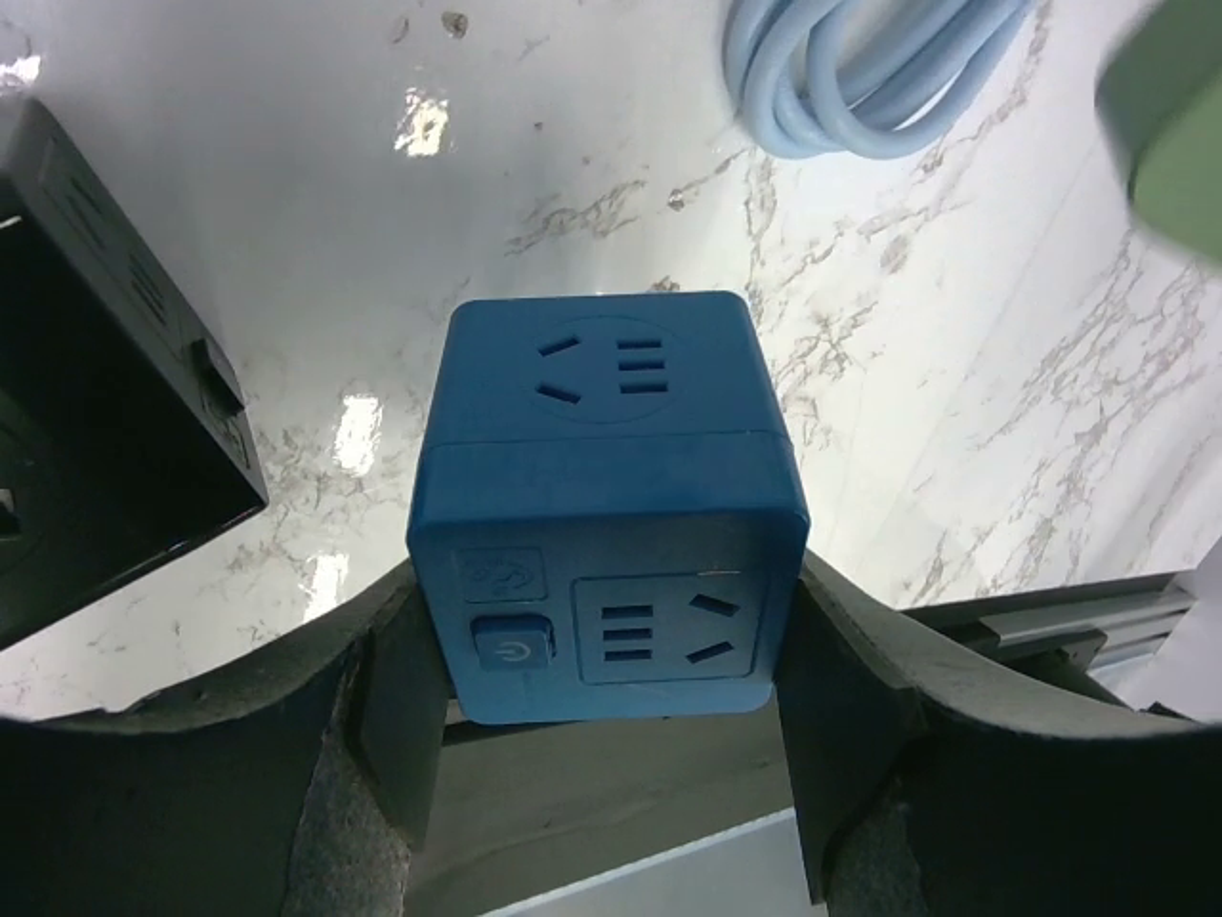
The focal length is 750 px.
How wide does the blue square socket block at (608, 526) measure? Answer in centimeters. 5.5 centimeters
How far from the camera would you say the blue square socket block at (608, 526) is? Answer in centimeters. 10.4 centimeters
